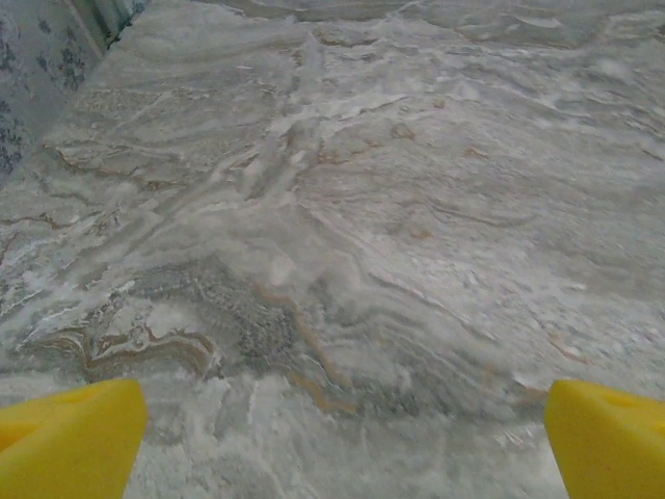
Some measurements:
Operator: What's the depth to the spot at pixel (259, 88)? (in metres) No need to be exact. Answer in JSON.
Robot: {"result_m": 0.28}
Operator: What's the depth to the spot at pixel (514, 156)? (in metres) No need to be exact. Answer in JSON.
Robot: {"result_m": 0.21}
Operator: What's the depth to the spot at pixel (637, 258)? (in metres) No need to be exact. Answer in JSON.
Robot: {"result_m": 0.17}
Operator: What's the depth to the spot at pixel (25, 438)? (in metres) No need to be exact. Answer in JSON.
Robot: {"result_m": 0.07}
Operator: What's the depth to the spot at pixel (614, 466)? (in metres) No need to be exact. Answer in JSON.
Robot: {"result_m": 0.07}
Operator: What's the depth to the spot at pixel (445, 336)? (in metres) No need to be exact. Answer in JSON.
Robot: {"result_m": 0.16}
